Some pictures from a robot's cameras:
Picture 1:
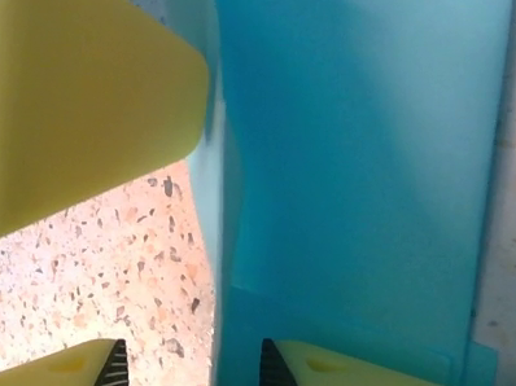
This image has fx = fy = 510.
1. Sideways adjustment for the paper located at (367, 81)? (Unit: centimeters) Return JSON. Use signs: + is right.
{"right_cm": 3.2}
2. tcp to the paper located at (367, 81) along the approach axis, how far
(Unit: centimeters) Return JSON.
{"result_cm": 2.6}
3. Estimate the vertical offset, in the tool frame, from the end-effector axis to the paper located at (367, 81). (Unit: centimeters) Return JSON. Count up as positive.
{"up_cm": 4.6}
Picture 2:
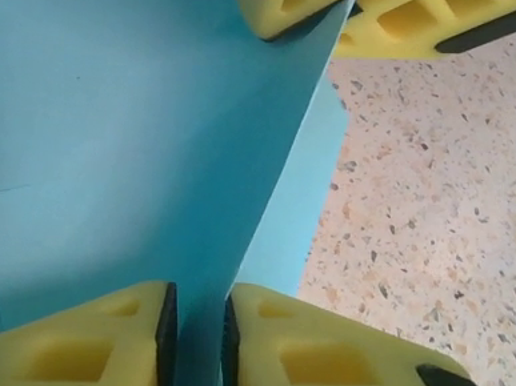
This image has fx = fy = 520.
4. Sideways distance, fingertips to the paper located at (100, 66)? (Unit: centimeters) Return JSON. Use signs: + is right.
{"right_cm": -2.4}
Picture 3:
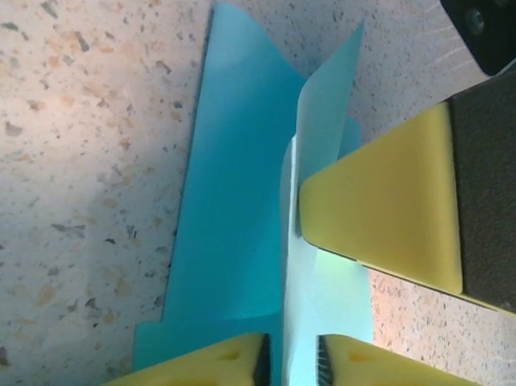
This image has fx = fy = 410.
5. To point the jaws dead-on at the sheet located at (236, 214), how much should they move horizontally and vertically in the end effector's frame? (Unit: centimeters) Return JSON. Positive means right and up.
{"right_cm": -1.8, "up_cm": 1.3}
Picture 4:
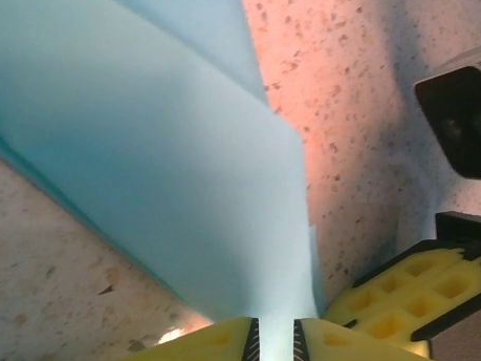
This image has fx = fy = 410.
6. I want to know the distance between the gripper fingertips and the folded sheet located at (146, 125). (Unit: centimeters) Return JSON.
{"result_cm": 5.5}
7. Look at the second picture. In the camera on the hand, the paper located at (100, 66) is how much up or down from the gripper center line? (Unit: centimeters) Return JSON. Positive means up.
{"up_cm": 2.7}
